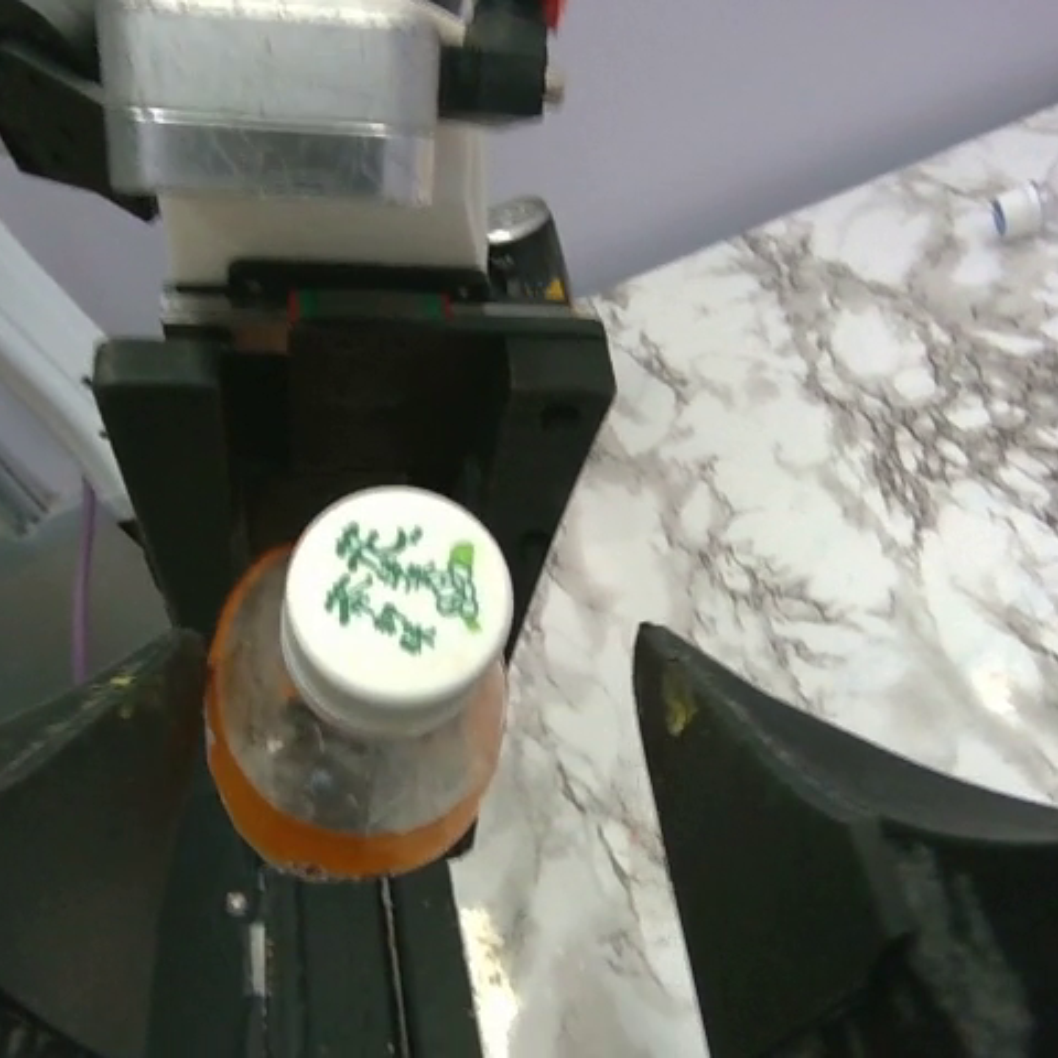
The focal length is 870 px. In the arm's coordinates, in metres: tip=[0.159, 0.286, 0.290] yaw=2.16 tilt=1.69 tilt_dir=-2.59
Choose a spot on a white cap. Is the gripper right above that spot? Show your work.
White cap: pixel (397, 594)
Where the gripper would land: below the image
Error right in the image ≈ 0.011 m
Error up in the image ≈ -0.022 m, ignoring height (the point only appears above the landing spot because of the viewpoint)
Image right, in the arm's axes = (cos(yaw), sin(yaw)) = (cos(2.16), sin(2.16)) = (-0.556, 0.831)
Image up, in the arm's axes = (-sin(yaw), cos(yaw)) = (-0.831, -0.556)
Move = error right · image right + error up · image up = 0.011 · (-0.556, 0.831) + (-0.022) · (-0.831, -0.556) = (0.012, 0.021) m
New position = tip + move = (0.159, 0.286) + (0.012, 0.021) = (0.171, 0.307) m
Distance to move = √(0.012² + 0.021²) = 0.024 m
Lined up (within 0.02 m)? 0.024 ≥ 0.02, so no
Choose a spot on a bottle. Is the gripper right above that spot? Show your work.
Bottle: pixel (353, 693)
Where the gripper would land: below the image
Error right in the image ≈ 0.004 m
Error up in the image ≈ -0.032 m, ignoring height (the point only appears above the landing spot because of the viewpoint)
Image right, in the arm's axes = (cos(yaw), sin(yaw)) = (cos(2.16), sin(2.16)) = (-0.556, 0.831)
Image up, in the arm's axes = (-sin(yaw), cos(yaw)) = (-0.831, -0.556)
Move = error right · image right + error up · image up = 0.004 · (-0.556, 0.831) + (-0.032) · (-0.831, -0.556) = (0.024, 0.021) m
New position = tip + move = (0.159, 0.286) + (0.024, 0.021) = (0.183, 0.307) m
Distance to move = √(0.024² + 0.021²) = 0.032 m
Lined up (within 0.02 m)? 0.032 ≥ 0.02, so no
